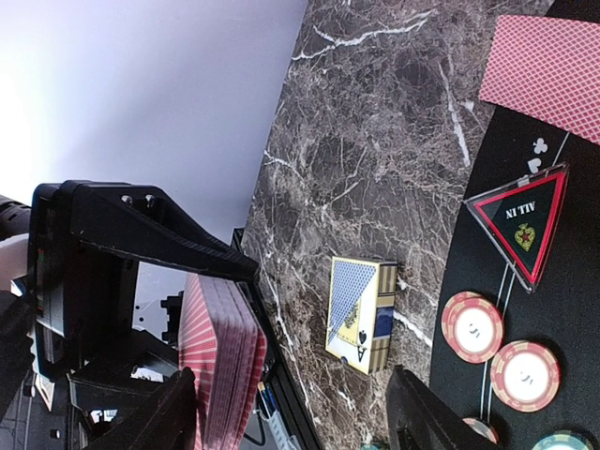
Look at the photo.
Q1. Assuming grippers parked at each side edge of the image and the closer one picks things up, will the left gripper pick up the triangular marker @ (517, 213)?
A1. no

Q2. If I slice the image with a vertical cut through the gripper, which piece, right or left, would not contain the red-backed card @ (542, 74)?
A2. left

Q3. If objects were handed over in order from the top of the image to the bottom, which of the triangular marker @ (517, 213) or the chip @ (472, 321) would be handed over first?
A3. the triangular marker

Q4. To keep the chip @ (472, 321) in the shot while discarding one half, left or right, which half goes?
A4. left

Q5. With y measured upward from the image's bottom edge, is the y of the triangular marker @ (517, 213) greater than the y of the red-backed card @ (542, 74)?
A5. no

